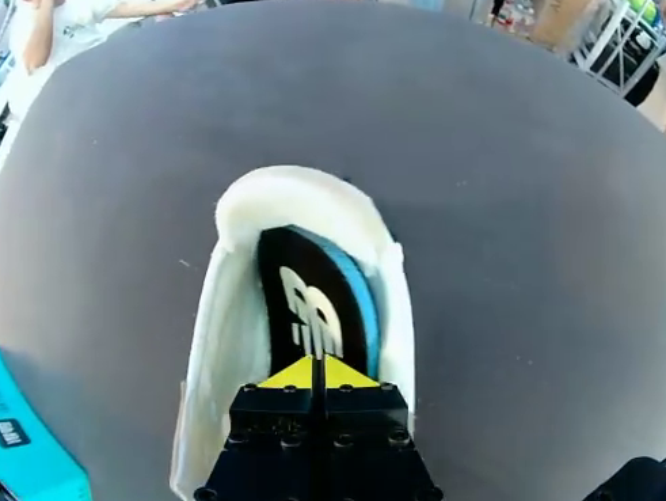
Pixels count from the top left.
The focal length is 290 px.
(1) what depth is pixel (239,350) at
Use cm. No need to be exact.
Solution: 12 centimetres.
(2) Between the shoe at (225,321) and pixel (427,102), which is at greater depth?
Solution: Pixel (427,102).
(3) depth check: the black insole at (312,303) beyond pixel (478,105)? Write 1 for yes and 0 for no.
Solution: 0
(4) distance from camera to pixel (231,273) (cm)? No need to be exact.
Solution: 11 centimetres.
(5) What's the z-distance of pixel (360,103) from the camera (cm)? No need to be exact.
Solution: 21 centimetres.
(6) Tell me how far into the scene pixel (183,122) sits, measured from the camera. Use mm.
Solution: 230 millimetres.
